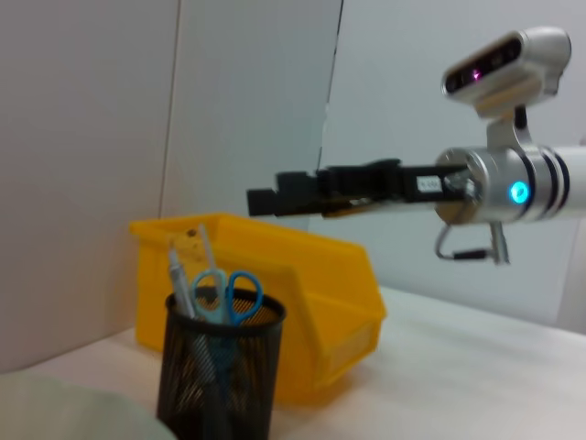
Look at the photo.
- What's the depth of the point at (225, 128) in this frame?
- roughly 26.6 inches
- Would the point at (323, 241) be more than 10 inches from the camera in this shot?
- yes
- Need to know the nearer one: the point at (265, 167) or the point at (212, 371).
- the point at (212, 371)
